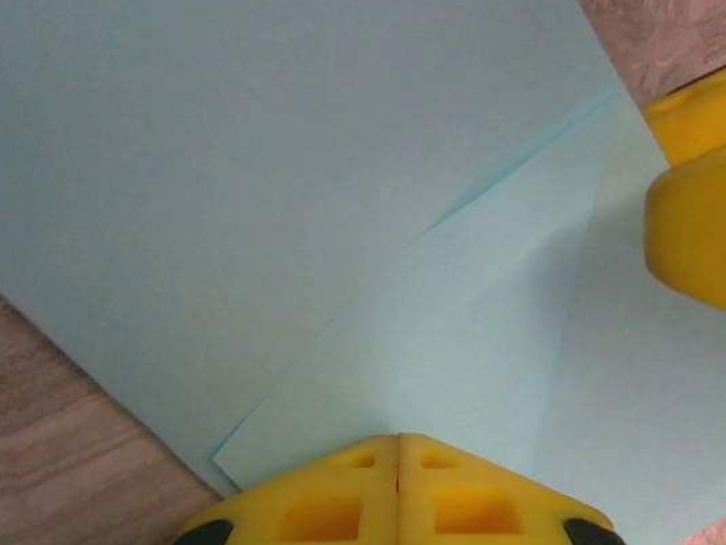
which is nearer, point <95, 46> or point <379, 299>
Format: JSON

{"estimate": "point <95, 46>"}

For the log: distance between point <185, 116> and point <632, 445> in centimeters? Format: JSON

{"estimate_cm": 12.6}

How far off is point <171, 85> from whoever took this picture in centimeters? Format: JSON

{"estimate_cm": 6.4}

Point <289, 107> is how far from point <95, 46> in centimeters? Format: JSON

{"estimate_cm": 2.4}

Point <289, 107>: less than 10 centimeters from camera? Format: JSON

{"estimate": true}

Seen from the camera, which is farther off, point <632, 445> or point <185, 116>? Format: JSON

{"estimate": "point <632, 445>"}

